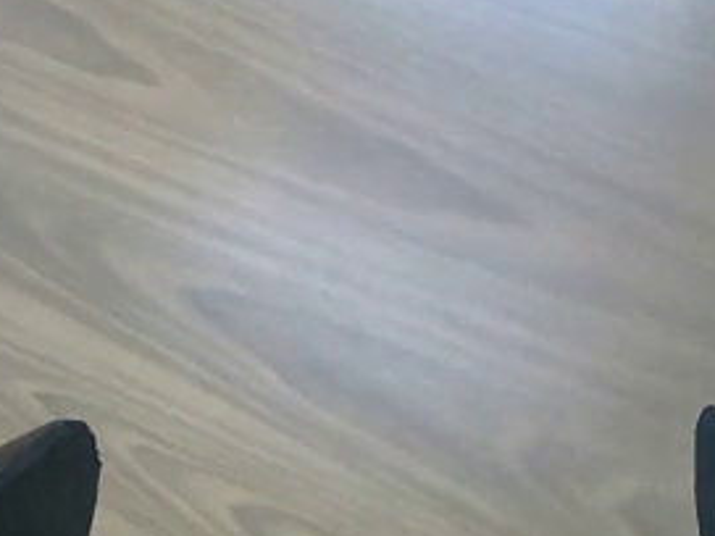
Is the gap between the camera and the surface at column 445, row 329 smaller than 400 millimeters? Yes.
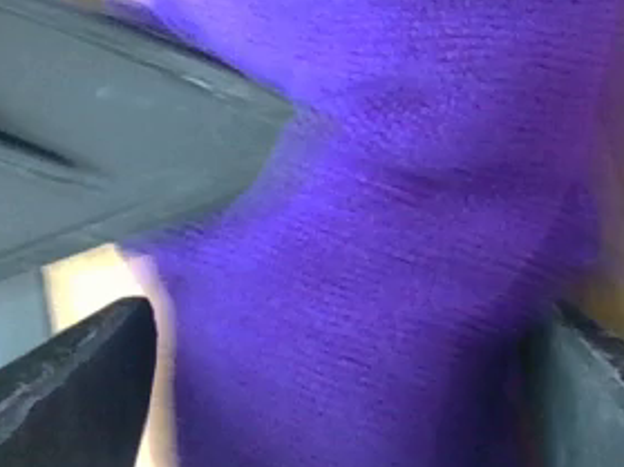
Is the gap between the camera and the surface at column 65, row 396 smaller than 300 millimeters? Yes.
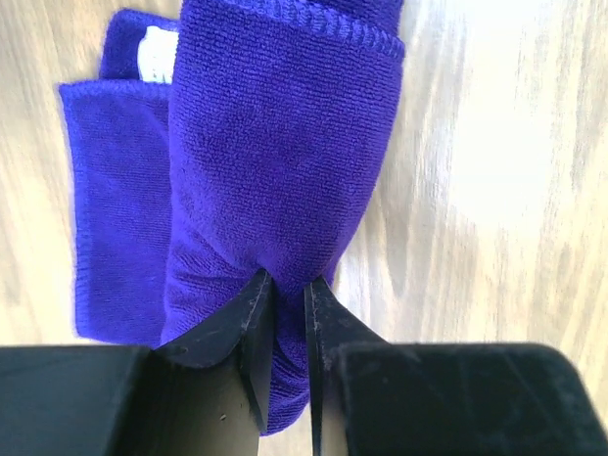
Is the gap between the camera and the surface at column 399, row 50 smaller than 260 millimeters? Yes.
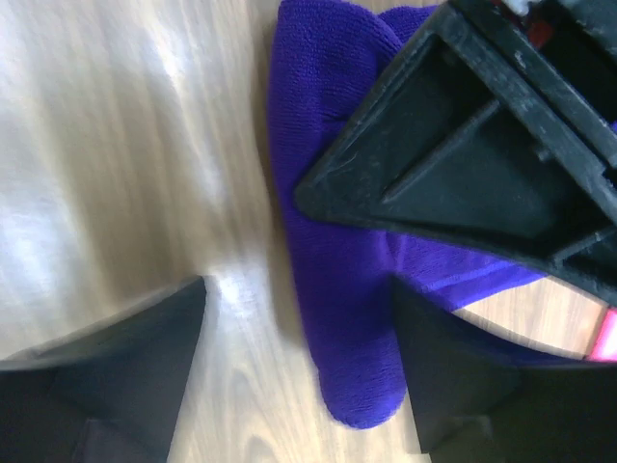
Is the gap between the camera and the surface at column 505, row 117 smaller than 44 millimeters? No.
